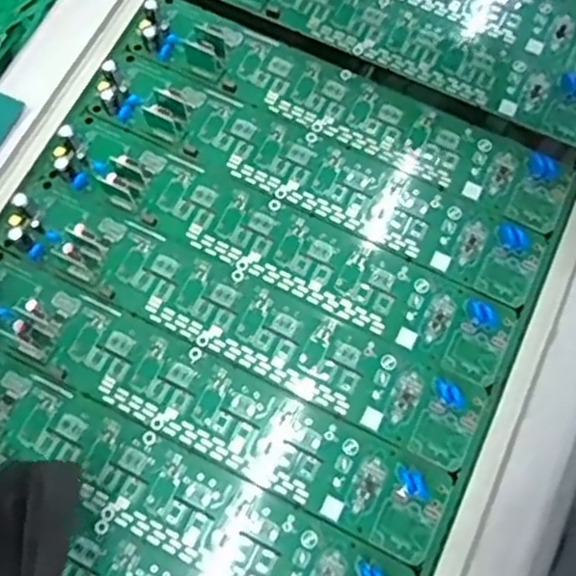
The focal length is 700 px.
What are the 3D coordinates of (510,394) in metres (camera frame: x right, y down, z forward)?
(0.116, 0.054, 0.364)

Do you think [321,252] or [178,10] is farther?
[178,10]

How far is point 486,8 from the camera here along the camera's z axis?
436mm

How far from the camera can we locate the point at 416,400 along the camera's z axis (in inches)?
14.50

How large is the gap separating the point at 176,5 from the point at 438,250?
0.743 feet

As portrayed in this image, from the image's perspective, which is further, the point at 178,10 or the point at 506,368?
the point at 178,10

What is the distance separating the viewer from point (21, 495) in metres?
0.271

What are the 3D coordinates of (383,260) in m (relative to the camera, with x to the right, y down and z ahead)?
(0.054, -0.017, 0.389)

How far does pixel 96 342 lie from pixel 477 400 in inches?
8.06

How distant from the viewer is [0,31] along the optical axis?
52.1cm

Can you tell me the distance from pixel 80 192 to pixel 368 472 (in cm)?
22.1

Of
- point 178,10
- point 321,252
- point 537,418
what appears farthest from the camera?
point 178,10

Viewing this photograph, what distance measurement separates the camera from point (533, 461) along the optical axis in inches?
13.77

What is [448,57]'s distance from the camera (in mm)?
426

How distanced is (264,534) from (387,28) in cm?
30.6

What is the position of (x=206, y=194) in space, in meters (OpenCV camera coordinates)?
(-0.046, -0.055, 0.399)

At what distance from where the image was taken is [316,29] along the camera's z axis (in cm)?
43.2

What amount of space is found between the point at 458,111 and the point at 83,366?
0.263 m

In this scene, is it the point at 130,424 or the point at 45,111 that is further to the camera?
the point at 45,111

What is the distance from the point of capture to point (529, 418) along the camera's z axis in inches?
14.03

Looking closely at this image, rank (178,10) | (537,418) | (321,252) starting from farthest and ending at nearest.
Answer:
(178,10), (321,252), (537,418)

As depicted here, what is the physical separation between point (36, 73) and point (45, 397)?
7.42 inches

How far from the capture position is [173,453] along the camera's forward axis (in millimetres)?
361
